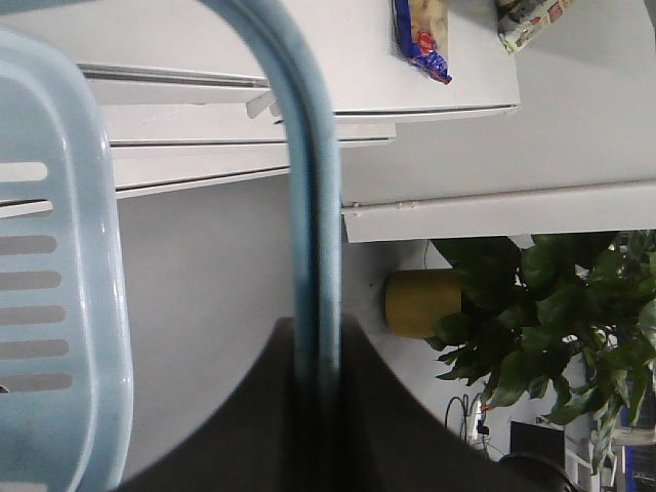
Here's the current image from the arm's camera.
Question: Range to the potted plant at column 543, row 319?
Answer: 1.50 m

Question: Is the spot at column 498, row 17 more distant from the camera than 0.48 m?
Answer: yes

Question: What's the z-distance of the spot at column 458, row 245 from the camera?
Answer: 1.73 m

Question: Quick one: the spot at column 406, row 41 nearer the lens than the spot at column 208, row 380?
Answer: yes

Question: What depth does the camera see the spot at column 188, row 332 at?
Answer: 1.24 m

